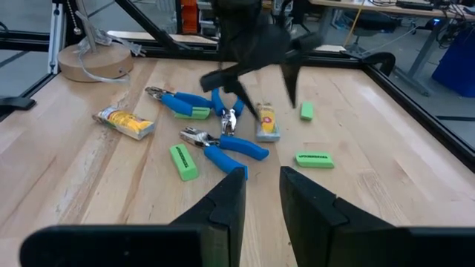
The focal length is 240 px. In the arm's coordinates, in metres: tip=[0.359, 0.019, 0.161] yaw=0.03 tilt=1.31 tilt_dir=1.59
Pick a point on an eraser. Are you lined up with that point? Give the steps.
Eraser: at (185, 165)
Spot straight below the gripper: below the image
Gap right in the image: about -0.072 m
Gap up in the image: about 0.153 m
Image right, in the arm's axes = (cos(yaw), sin(yaw)) = (cos(0.03), sin(0.03)) = (1.000, 0.030)
Image up, in the arm's axes = (-sin(yaw), cos(yaw)) = (-0.030, 1.000)
Move = gap right * image right + gap up * image up = -0.072 * (1.000, 0.030) + 0.153 * (-0.030, 1.000) = (-0.077, 0.151) m
New position = tip + move = (0.359, 0.019) + (-0.077, 0.151) = (0.282, 0.170) m
Length of the move = sqrt((-0.077)^2 + 0.151^2) = 0.169 m
Lined up (within 0.02 m)? 0.169 >= 0.02, so no
